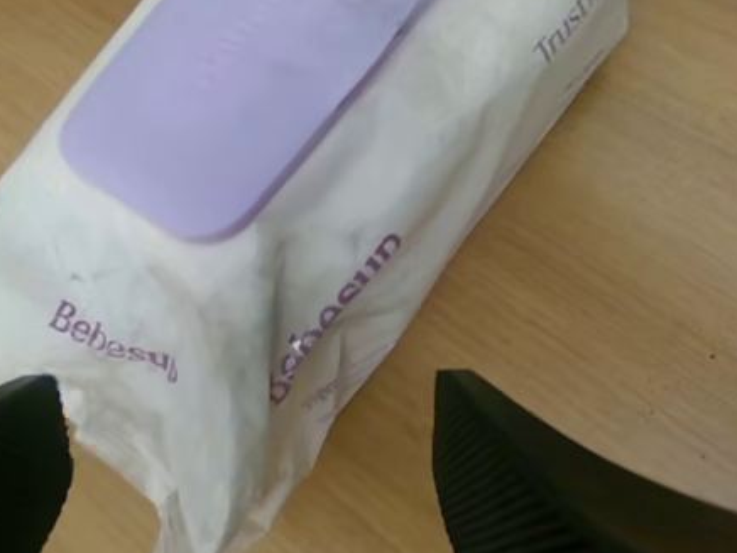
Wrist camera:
1. Report the depth value at the wet wipes pack located at <330, 200>.
Options: 149 millimetres | 323 millimetres | 219 millimetres | 474 millimetres
149 millimetres
2. Report the depth value at pixel <428, 535>.
Options: 376 millimetres | 185 millimetres
185 millimetres
3. Report the depth value at pixel <147, 327>.
Options: 33 millimetres | 162 millimetres | 96 millimetres | 56 millimetres
162 millimetres
4. Report the depth value at pixel <60, 71>.
Options: 268 millimetres | 501 millimetres | 936 millimetres | 1749 millimetres
268 millimetres
5. Report the depth value at pixel <634, 17>.
Options: 228 millimetres | 376 millimetres | 619 millimetres
228 millimetres
6. Report the depth value at pixel <36, 185>.
Options: 626 millimetres | 332 millimetres | 176 millimetres | 1182 millimetres
176 millimetres
7. Straight-line distance, pixel <367, 349> to the wet wipes pack located at <330, 200>?
Options: 49 millimetres | 98 millimetres
49 millimetres
8. the depth at pixel <367, 349>?
Options: 111 millimetres | 181 millimetres
181 millimetres
